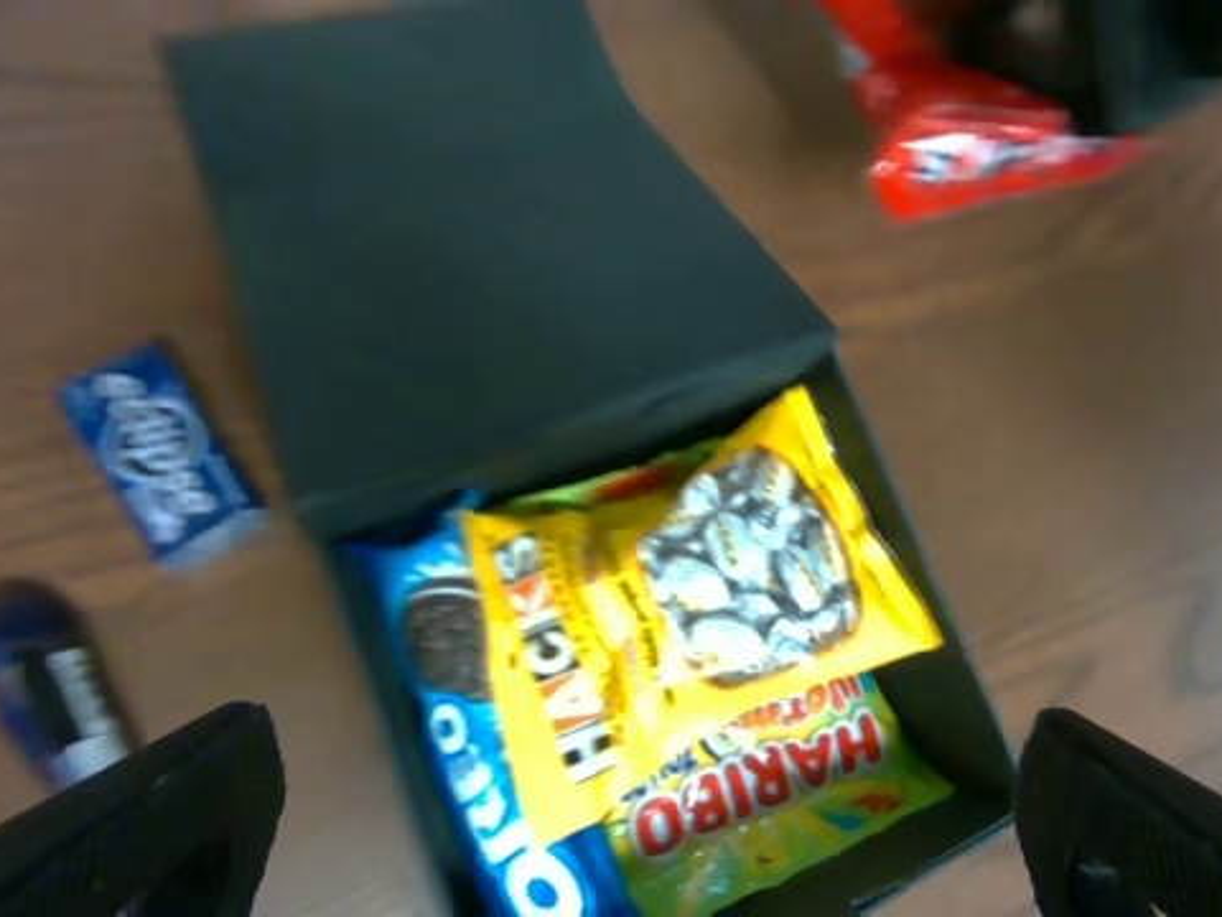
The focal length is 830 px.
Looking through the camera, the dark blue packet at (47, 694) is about 26.3 centimeters away.
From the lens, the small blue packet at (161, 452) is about 29.4 centimeters away.
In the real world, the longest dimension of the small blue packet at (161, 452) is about 7.8 centimeters.
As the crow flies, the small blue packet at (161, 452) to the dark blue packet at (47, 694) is 8.6 centimeters.
